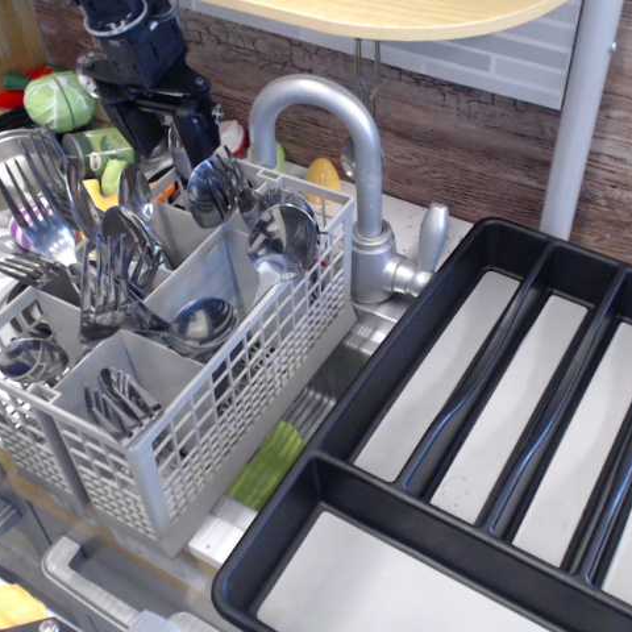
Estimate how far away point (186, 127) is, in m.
0.533
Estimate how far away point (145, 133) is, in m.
0.585
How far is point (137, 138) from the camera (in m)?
0.579
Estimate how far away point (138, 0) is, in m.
0.500
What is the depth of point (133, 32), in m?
0.494
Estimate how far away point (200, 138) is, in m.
0.558
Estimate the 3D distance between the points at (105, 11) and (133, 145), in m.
0.116
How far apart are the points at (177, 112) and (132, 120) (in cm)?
6.0
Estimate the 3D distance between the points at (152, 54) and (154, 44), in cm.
0.7
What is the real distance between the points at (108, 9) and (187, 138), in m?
0.095
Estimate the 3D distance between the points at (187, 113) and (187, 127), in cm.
1.1
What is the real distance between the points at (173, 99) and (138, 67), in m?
0.034
